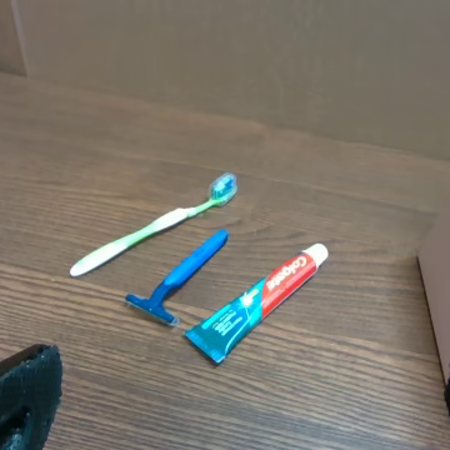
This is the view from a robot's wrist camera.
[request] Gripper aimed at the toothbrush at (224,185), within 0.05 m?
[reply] no
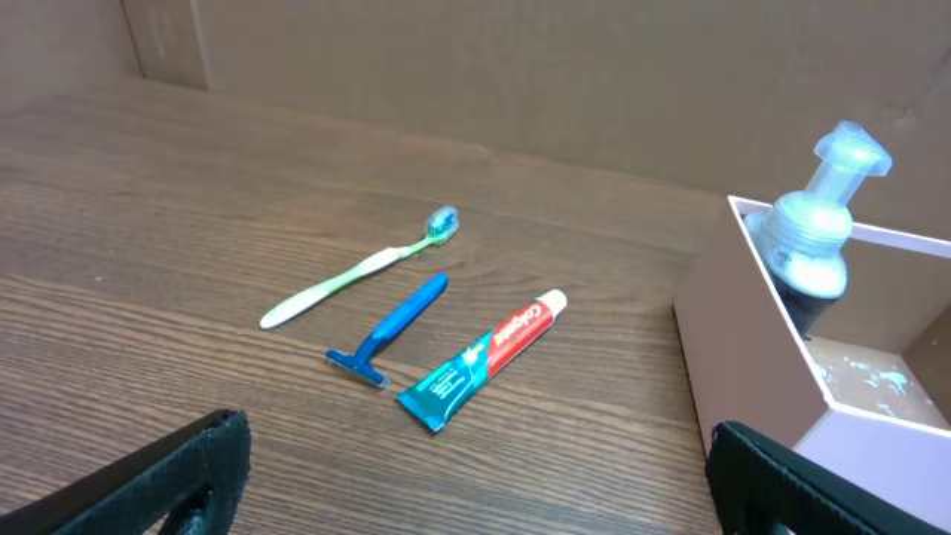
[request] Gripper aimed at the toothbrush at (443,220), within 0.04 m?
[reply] no
